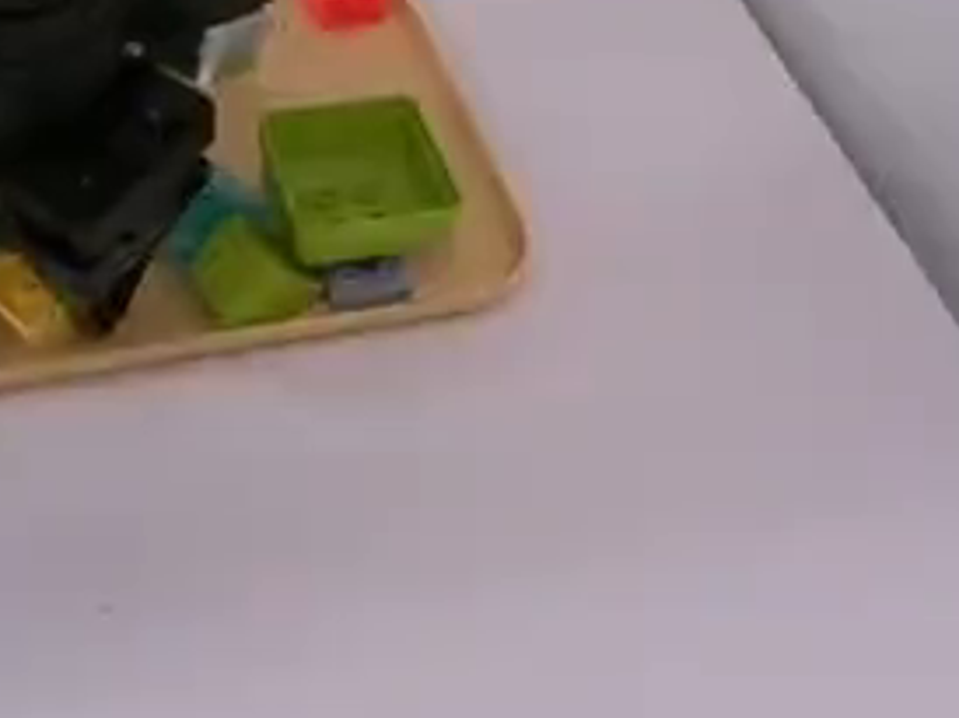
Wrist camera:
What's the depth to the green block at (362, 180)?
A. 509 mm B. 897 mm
A
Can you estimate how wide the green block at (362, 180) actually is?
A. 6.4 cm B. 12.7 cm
A
